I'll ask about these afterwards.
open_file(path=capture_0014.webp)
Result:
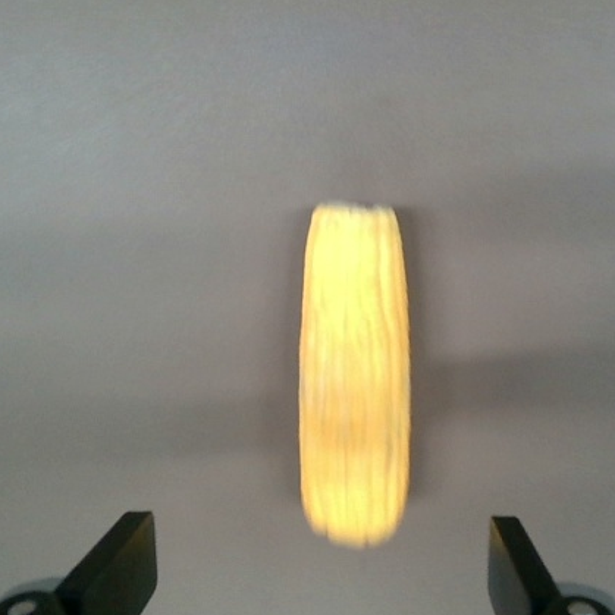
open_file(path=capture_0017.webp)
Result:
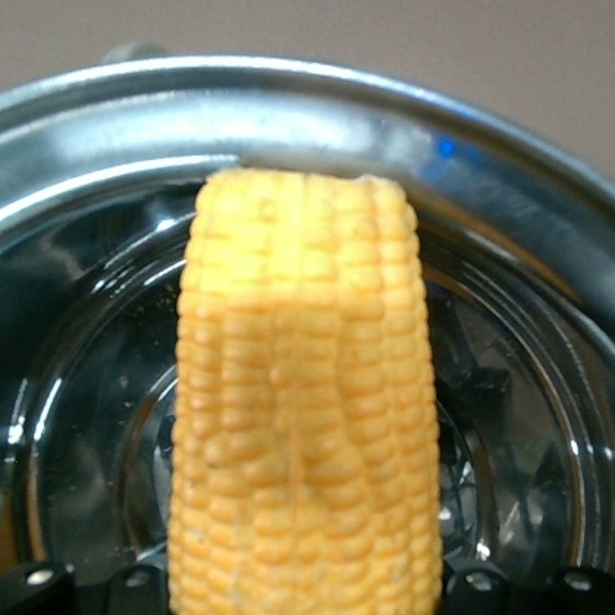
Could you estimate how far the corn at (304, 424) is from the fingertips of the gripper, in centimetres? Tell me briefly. 8.1 cm in a straight line.
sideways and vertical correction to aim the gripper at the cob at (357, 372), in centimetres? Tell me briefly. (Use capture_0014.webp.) Adjust 0.8 cm to the right and 3.0 cm up.
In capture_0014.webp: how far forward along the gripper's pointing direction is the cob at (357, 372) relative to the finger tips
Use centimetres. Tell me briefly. Approx. 7.8 cm.
